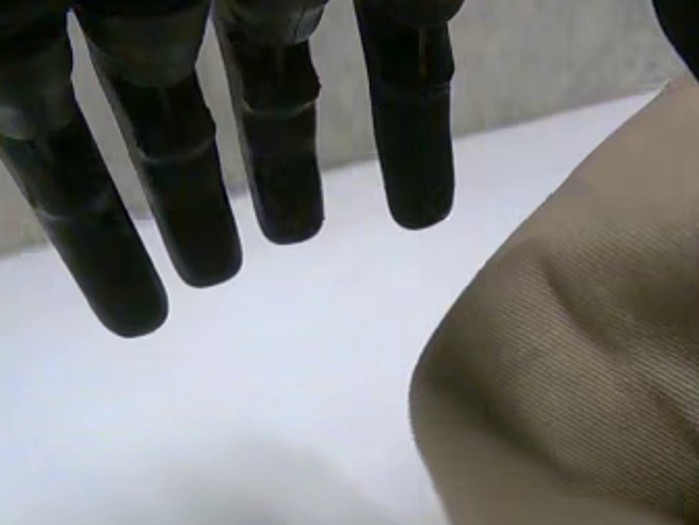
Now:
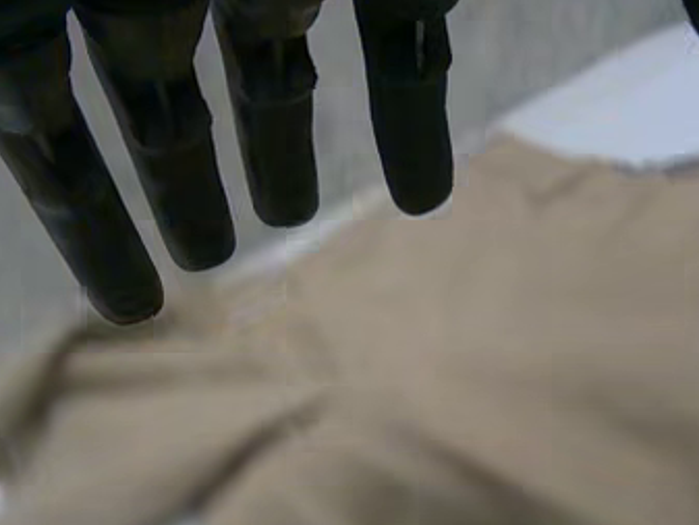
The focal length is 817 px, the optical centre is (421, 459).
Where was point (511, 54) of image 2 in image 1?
[620, 19]
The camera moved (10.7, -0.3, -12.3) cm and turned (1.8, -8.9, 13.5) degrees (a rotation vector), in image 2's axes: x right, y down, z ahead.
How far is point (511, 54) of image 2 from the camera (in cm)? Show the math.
Same point in image 1: (620, 19)
Lens distortion: small
With the camera's turn undone = (620, 19) rotated by (-1.8, 8.9, -13.5) degrees = (644, -16)
Disparity in x = 644 - 511 = 133 px
Pixels from centre = 644 - 421 = 223 px
Depth = (focal length * move right - pixels from centre * move ahead) / disparity = (817 * 10.7 - 223 * (-12.3)) / 133 = (8741.9 - (-2742.9)) / 133 = 11484.8 / 133 = 86.4 cm
